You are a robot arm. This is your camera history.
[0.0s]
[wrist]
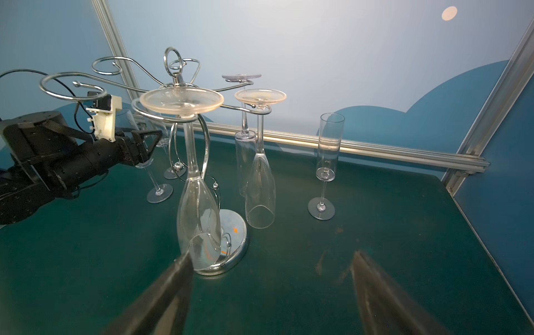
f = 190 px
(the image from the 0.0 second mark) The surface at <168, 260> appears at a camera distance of 0.40 m.
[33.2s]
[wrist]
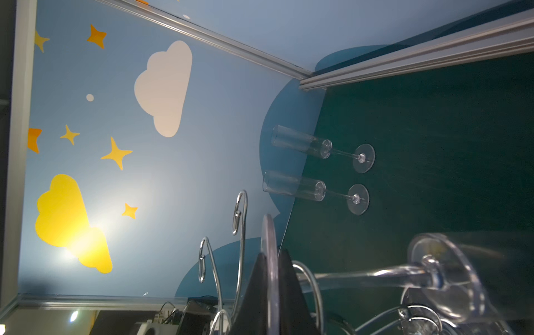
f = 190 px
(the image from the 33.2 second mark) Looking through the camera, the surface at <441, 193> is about 0.31 m away.
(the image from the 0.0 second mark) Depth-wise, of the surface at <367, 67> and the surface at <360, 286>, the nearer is the surface at <360, 286>.
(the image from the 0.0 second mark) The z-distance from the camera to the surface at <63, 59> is 0.60 m.
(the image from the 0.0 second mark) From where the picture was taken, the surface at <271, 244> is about 0.42 m away.
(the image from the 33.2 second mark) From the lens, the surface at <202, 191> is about 0.77 m away.
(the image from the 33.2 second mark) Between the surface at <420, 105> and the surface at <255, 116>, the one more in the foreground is the surface at <420, 105>.
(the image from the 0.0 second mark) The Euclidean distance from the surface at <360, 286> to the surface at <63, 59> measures 0.93 m.
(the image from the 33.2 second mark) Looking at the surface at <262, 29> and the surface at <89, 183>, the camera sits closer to the surface at <262, 29>.
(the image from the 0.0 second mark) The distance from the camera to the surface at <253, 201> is 0.31 m.
